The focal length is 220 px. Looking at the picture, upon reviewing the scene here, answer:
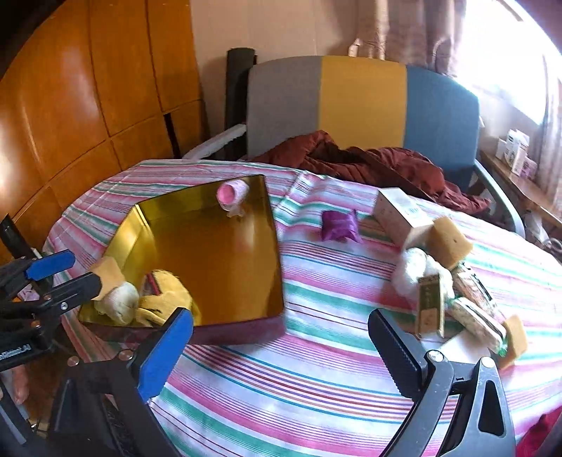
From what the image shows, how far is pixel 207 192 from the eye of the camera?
1.253 ft

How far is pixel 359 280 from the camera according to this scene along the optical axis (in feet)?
0.87

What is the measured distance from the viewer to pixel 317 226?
339 millimetres

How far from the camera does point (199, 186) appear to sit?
1.219 ft

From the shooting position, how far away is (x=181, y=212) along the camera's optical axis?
402mm

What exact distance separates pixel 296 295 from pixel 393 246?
173 mm

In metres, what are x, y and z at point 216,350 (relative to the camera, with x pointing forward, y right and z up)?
(0.208, -0.068, -0.112)

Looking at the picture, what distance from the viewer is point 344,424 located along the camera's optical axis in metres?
0.14

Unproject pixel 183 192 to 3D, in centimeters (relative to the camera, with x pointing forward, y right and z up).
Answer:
(37.4, -18.2, 10.3)

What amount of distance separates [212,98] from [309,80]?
79.9 cm

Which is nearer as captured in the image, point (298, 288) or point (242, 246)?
point (298, 288)

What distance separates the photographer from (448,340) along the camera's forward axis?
18.5cm

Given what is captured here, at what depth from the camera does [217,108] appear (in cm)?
122.9

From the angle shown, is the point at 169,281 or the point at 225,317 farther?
the point at 225,317

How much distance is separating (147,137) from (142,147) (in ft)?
0.20

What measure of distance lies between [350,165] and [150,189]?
1.804ft

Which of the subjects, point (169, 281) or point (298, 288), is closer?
point (169, 281)
